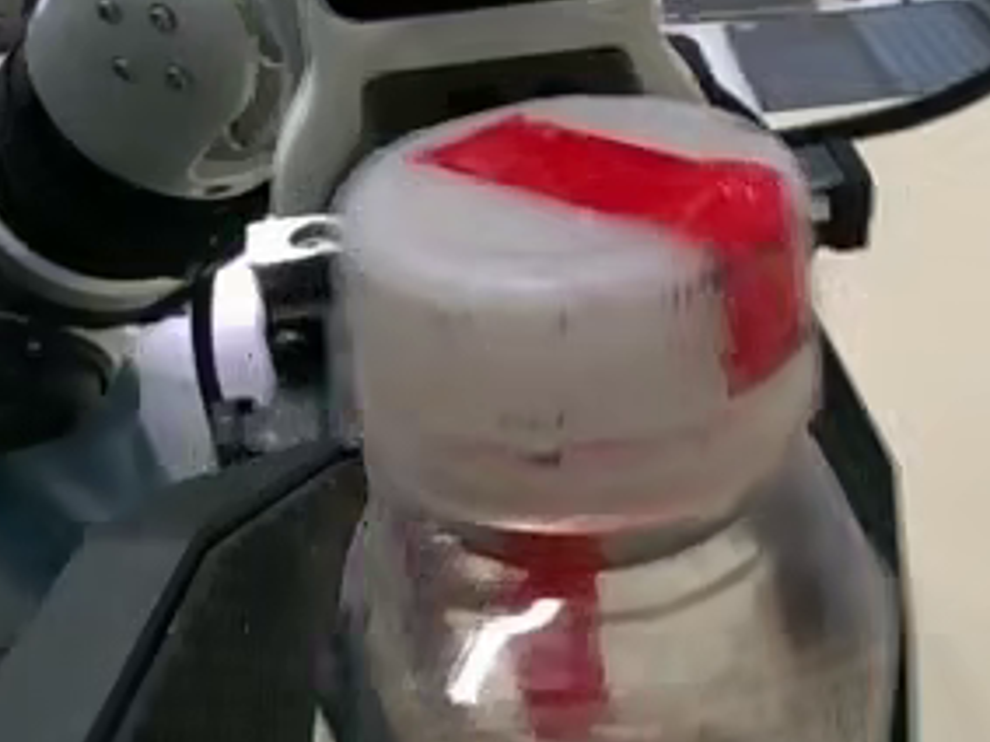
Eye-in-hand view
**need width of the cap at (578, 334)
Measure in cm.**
Roughly 3.4 cm

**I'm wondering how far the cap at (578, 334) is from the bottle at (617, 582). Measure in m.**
Roughly 0.021 m

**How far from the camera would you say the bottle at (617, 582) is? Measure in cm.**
Roughly 10.2 cm

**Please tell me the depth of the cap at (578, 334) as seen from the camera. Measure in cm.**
Roughly 9.1 cm

